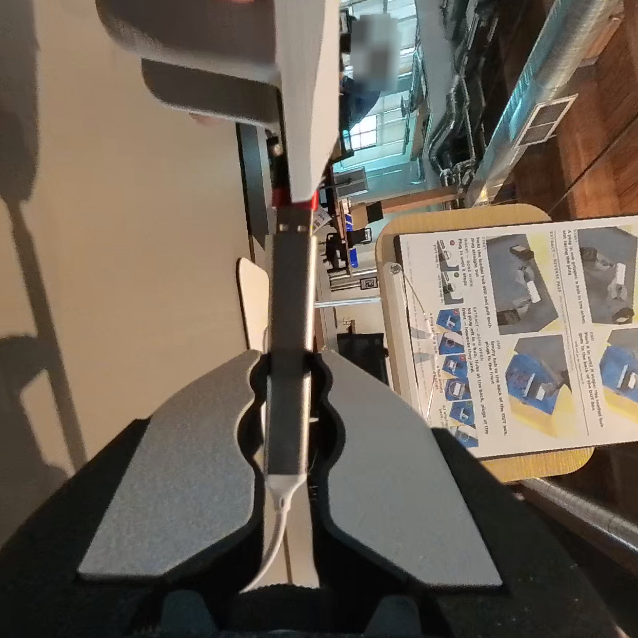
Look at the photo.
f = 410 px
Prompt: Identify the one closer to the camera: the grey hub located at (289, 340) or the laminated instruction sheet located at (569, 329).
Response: grey hub

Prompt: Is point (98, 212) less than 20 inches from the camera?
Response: Yes

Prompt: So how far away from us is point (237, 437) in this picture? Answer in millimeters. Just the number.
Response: 86

